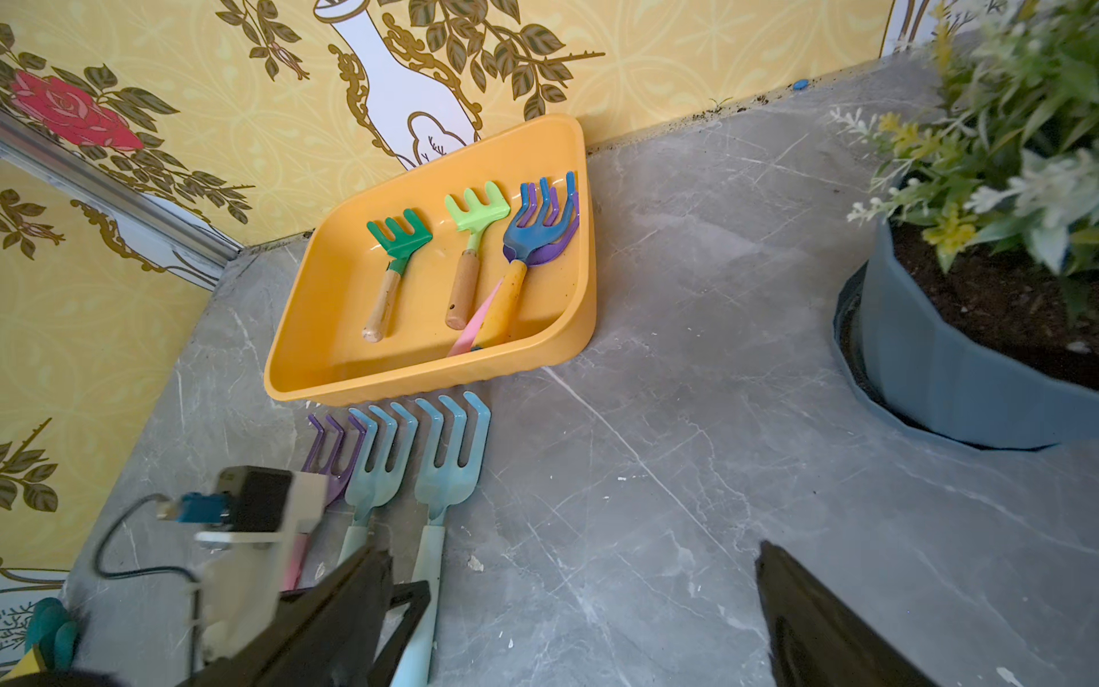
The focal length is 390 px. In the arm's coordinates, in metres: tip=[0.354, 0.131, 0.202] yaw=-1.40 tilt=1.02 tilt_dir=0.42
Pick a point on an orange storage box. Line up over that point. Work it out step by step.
Orange storage box: pixel (332, 386)
Going straight down, the gripper lands at: (670, 574)
Error right in the image ~ -0.266 m
Error up in the image ~ 0.135 m
Image right, in the arm's axes = (cos(yaw), sin(yaw)) = (cos(-1.40), sin(-1.40)) = (0.170, -0.985)
Image up, in the arm's axes = (-sin(yaw), cos(yaw)) = (0.985, 0.170)
Move = error right * image right + error up * image up = -0.266 * (0.170, -0.985) + 0.135 * (0.985, 0.170) = (0.088, 0.285) m
New position = tip + move = (0.354, 0.131) + (0.088, 0.285) = (0.442, 0.416) m
Distance to move = sqrt(0.088**2 + 0.285**2) = 0.298 m
Lined up to begin with (within 0.02 m)? 0.298 >= 0.02, so no
